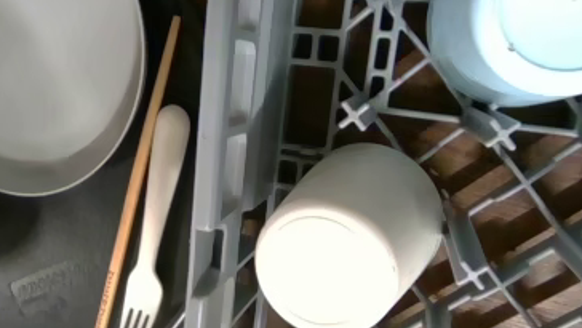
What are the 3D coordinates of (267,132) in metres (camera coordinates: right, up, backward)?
(-0.012, 0.016, -0.263)

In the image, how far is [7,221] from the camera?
1.152 feet

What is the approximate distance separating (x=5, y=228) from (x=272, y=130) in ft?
0.725

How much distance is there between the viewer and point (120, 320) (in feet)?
1.120

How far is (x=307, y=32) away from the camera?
27.1 cm

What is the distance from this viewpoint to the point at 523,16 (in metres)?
0.167

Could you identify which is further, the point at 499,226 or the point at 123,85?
the point at 123,85

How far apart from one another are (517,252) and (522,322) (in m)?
0.039

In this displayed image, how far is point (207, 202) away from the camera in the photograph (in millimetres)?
209

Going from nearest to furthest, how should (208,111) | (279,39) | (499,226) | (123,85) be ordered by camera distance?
(208,111), (279,39), (499,226), (123,85)

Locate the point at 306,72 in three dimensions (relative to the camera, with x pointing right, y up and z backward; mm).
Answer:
(7, 48, -279)

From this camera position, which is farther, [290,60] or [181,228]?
[181,228]

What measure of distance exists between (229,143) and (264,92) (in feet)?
0.097

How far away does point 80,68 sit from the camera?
31.8 cm

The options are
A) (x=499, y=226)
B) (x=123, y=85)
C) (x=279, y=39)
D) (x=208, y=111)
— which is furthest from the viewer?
(x=123, y=85)

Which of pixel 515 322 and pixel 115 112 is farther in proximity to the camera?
pixel 115 112

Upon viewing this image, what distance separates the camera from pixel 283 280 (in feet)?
0.666

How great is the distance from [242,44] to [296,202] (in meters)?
0.075

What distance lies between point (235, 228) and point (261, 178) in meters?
0.035

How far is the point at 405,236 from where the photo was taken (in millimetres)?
206

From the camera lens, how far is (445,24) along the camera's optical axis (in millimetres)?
208

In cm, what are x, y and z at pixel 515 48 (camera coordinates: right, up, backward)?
(7.0, 3.6, -17.1)
